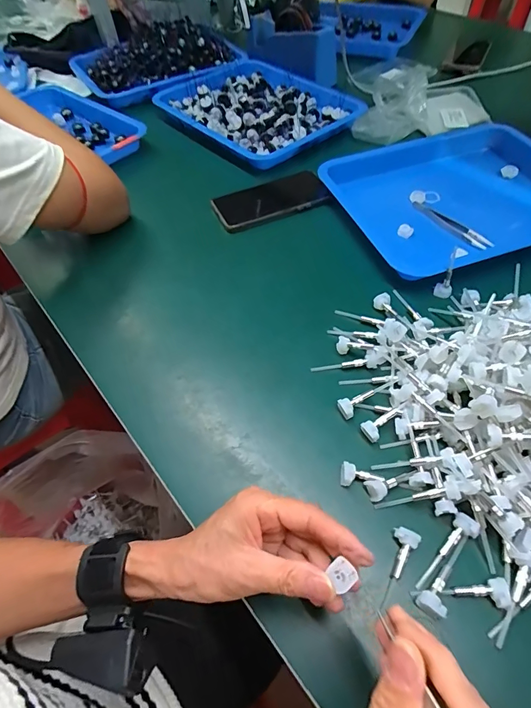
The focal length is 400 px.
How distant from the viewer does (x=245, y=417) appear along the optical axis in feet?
1.240

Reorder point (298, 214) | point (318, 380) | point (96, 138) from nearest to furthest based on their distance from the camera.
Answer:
point (318, 380) < point (298, 214) < point (96, 138)

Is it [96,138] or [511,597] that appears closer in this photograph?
[511,597]

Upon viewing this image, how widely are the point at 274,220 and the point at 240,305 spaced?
174 millimetres

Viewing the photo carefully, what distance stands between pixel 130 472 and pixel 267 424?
0.463m

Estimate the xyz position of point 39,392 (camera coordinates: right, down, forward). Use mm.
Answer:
(-351, 60, 618)

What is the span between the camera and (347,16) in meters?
0.948

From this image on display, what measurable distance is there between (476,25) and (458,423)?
1.292 metres

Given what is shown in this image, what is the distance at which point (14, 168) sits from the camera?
0.402 meters

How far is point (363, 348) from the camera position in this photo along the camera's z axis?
0.407 metres

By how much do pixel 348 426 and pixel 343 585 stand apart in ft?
0.495

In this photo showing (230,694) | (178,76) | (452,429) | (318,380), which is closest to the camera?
(452,429)

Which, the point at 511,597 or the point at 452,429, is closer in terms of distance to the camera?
the point at 511,597

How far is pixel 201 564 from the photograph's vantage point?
0.834 feet

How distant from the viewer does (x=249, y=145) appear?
63.6cm

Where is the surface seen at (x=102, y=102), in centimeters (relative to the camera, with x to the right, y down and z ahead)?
(-30.2, -46.7, 73.7)

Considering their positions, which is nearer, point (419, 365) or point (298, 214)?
point (419, 365)

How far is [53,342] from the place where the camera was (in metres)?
0.686

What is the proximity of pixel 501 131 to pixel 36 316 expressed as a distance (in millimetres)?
783

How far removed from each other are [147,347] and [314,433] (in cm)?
20.8

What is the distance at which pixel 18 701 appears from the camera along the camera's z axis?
21.6cm

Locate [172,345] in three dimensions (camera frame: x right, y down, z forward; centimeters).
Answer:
(-10.3, -1.0, 43.9)

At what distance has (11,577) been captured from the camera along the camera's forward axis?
0.290 m
